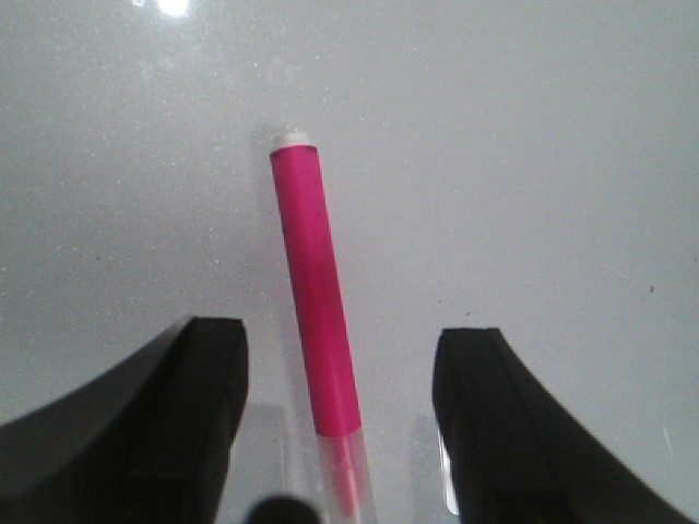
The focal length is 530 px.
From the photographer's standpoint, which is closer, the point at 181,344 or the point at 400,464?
the point at 181,344

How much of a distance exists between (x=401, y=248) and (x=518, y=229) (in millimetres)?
44

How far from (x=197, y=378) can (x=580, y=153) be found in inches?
6.54

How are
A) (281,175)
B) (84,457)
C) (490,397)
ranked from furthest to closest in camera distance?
(281,175) → (490,397) → (84,457)

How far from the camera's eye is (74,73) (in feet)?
0.58

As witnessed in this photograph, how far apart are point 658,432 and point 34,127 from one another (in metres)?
0.24

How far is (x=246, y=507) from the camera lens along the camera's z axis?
0.578 feet

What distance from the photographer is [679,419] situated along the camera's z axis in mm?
202

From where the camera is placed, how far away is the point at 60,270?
17.2cm

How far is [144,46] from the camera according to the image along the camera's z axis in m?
0.18

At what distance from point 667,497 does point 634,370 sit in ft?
0.16

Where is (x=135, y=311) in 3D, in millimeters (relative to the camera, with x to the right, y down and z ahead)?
(-69, 24, 174)

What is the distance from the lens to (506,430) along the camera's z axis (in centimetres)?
8.2

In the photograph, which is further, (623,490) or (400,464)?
(400,464)

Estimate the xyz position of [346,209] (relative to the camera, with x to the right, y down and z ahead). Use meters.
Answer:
(-0.001, -0.010, 0.187)

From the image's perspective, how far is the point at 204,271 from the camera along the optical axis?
178 mm

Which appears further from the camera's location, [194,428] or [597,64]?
[597,64]

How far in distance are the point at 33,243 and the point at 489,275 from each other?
0.15 meters

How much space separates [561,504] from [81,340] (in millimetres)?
152

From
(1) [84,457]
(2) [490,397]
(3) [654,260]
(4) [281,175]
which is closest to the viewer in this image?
(1) [84,457]

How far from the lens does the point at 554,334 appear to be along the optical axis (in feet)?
0.64

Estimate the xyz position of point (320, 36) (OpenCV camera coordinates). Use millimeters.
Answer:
(-11, -71, 189)

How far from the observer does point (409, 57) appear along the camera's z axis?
0.19 meters
